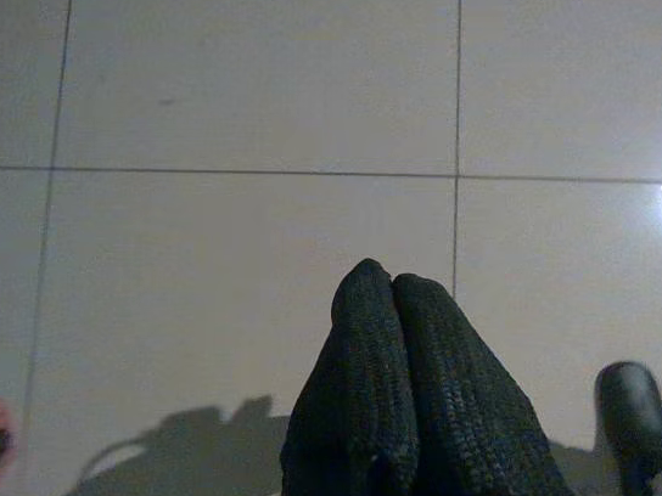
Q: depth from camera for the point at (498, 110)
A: 65.2 cm
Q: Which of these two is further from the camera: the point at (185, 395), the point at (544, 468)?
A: the point at (185, 395)
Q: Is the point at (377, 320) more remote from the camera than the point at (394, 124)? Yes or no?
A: no
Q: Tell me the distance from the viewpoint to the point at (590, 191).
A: 63.1 cm
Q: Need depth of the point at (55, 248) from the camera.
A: 68.7 cm
